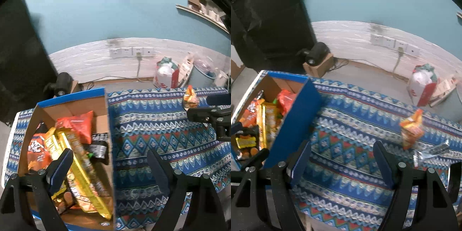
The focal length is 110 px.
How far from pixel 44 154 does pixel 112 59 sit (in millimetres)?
804

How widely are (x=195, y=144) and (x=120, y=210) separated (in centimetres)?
28.5

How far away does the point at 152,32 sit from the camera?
0.576 m

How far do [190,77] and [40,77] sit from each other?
1208mm

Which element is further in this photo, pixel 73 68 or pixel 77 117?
pixel 73 68

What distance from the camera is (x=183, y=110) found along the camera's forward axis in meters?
0.332

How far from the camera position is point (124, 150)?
26.5 cm

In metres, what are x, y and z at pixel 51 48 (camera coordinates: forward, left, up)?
(0.635, 0.495, 0.541)

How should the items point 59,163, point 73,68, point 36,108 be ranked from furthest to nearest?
point 73,68 > point 36,108 > point 59,163

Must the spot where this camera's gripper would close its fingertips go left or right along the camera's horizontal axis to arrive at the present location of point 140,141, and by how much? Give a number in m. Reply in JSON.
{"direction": "right", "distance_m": 0.071}

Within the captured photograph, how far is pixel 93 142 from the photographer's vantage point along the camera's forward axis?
0.864 ft

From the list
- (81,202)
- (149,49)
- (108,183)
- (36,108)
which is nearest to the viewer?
(81,202)

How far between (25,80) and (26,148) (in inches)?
21.17

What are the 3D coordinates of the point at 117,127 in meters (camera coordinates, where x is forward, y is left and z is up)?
(0.307, -0.007, -0.033)

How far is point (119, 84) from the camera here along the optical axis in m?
0.955

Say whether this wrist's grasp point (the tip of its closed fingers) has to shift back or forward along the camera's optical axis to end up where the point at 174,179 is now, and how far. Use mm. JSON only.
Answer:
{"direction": "back", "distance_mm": 66}

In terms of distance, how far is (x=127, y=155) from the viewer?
25.7 cm

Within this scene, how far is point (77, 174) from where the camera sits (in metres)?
0.180

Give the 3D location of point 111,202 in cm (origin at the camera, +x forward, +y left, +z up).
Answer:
(17.2, 0.5, -18.0)

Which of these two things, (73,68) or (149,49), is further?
(73,68)

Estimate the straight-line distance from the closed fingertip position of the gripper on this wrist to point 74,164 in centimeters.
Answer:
10.3

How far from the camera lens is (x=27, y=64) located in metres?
0.475

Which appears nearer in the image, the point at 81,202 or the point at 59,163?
the point at 59,163

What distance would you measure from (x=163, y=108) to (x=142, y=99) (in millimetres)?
75

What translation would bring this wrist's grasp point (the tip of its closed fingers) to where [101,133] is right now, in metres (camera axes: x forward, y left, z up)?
(0.153, 0.028, -0.007)

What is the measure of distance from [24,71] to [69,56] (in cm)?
38.5

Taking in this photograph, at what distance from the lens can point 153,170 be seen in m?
0.087
